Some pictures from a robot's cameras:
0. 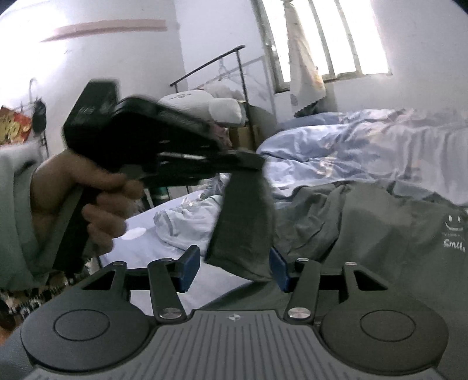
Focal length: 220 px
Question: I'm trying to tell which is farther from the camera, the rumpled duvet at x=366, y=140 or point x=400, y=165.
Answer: The rumpled duvet at x=366, y=140 is further.

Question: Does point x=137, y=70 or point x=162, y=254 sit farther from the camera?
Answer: Point x=137, y=70 is further.

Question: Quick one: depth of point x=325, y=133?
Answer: The camera is 100.5 cm from point x=325, y=133.

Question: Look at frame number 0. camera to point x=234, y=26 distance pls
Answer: 154.5 cm, roughly.

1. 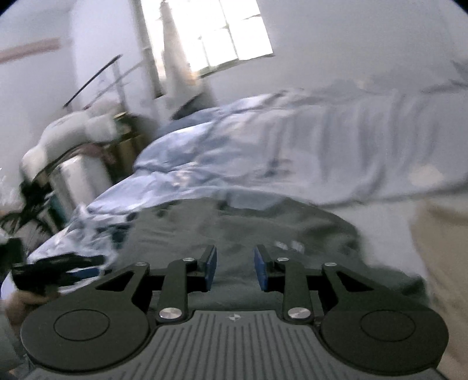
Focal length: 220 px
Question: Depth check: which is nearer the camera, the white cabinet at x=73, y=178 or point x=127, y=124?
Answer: The white cabinet at x=73, y=178 is in front.

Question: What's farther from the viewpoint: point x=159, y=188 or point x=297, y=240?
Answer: The more distant is point x=159, y=188.

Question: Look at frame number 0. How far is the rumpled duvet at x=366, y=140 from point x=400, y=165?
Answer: roughly 21.0 cm

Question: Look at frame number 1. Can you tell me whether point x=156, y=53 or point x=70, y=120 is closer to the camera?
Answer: The closer one is point x=70, y=120.

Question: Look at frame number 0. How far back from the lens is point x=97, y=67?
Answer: Point x=97, y=67 sits about 152.4 cm away.

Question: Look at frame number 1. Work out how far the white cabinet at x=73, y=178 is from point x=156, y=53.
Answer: 109.3 cm

